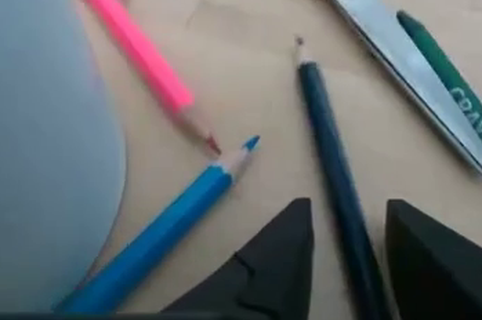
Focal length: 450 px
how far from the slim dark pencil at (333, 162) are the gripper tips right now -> 1.8 cm.
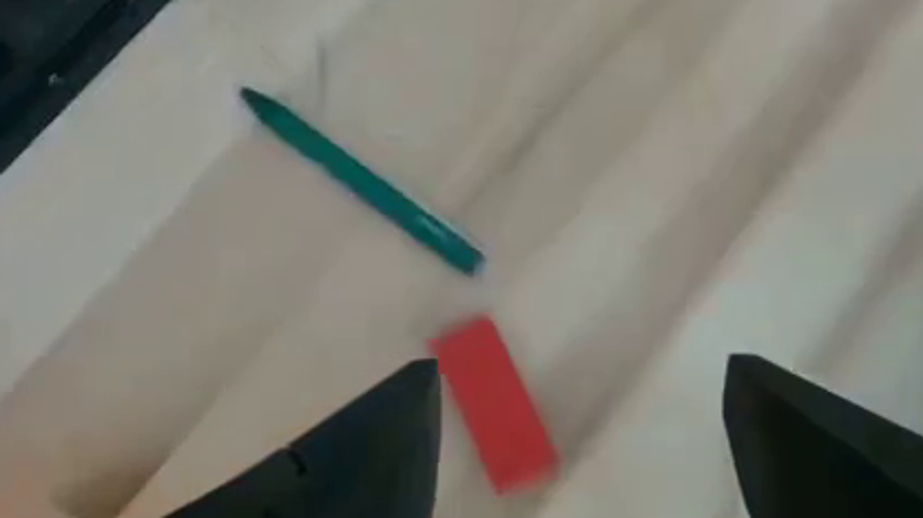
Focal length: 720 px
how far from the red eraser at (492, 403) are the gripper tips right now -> 10.3 cm.
